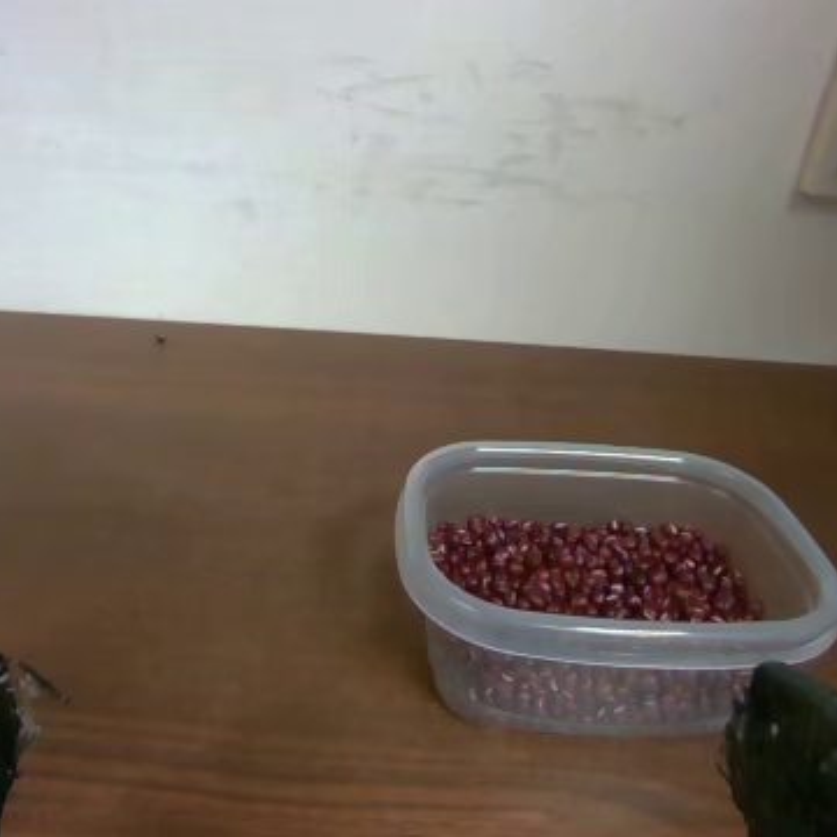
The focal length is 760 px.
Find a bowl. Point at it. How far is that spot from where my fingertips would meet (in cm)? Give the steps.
Where the fingertips would meet: pixel (382, 694), depth ~ 9.5 cm
Bowl: pixel (547, 673), depth ~ 26.5 cm
Ahead = object depth - fingertip depth = 26.5 - 9.5 = 17.0 cm
Right of the fingertips ~ 5.8 cm
Down from the fingertips ~ 5.5 cm
Straight-line distance = sqrt(ahead**2 + right**2 + down**2) = sqrt(17.0**2 + 5.8**2 + 5.5**2) = 18.8 cm
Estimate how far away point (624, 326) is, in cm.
62.7
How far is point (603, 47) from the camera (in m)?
0.52
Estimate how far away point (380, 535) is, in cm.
39.7
